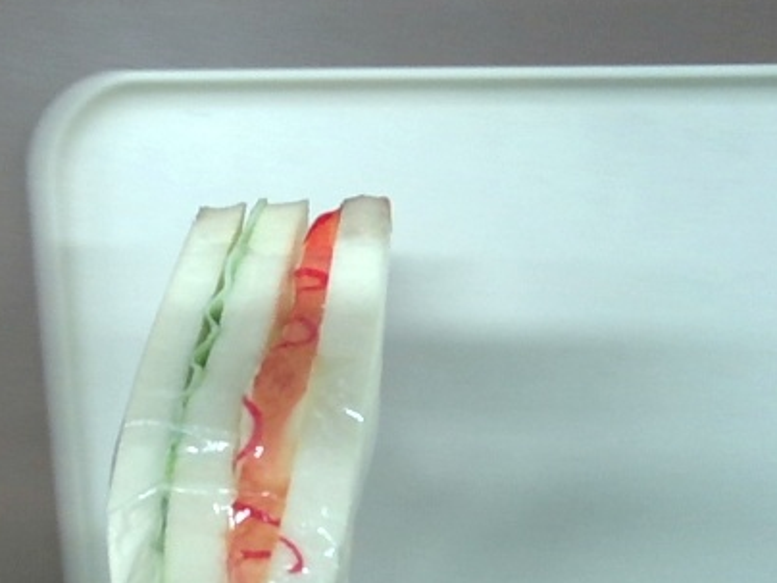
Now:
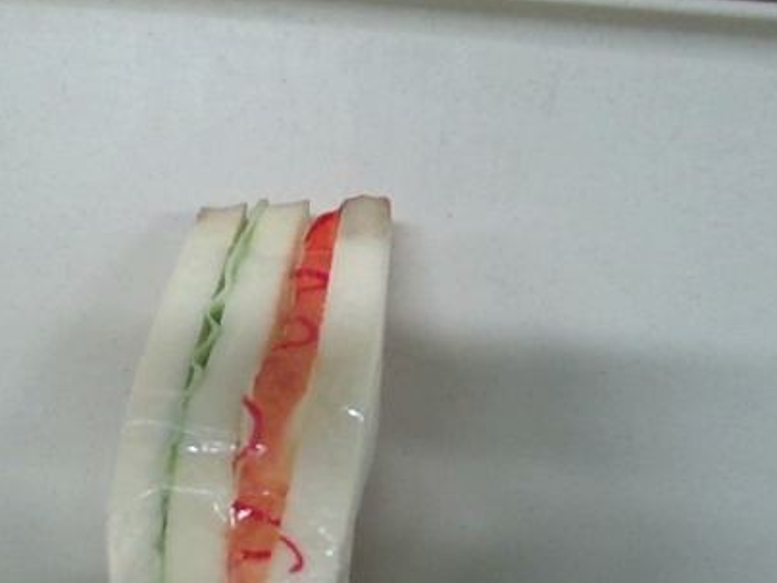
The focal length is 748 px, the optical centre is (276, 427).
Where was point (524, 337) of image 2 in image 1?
[716, 323]
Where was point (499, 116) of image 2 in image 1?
[694, 158]
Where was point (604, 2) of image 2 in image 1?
[776, 67]
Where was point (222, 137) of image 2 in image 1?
[481, 191]
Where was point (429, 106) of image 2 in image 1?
[641, 156]
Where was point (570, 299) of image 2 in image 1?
[752, 291]
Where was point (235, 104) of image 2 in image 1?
[492, 166]
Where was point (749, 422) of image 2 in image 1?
out of view
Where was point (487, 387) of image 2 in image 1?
[688, 364]
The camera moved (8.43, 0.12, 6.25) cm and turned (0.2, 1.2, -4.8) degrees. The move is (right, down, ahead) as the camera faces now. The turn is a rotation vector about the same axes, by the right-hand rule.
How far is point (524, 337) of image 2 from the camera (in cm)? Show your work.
Same point in image 1: (716, 323)
Lens distortion: small
Corrected for the turn = (716, 323) rotated by (-0.2, -1.2, 4.8) degrees = (702, 363)
Disparity in x = 702 - 524 = 178 px
Pixels from centre = 702 - 276 = 426 px
Depth = (focal length · move right - pixels from centre · move ahead) / disparity = (748 · 8.43 - 426 · 6.25) / 178 = (6305.64 - 2662.5) / 178 = 3643.14 / 178 = 20.5 cm
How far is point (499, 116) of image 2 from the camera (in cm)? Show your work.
Same point in image 1: (694, 158)
Lens distortion: small
Corrected for the turn = (694, 158) rotated by (-0.2, -1.2, 4.8) degrees = (694, 199)
Disparity in x = 694 - 499 = 195 px
Pixels from centre = 694 - 276 = 418 px
Depth = (focal length · move right - pixels from centre · move ahead) / disparity = (748 · 8.43 - 418 · 6.25) / 195 = (6305.64 - 2612.5) / 195 = 3693.14 / 195 = 18.9 cm
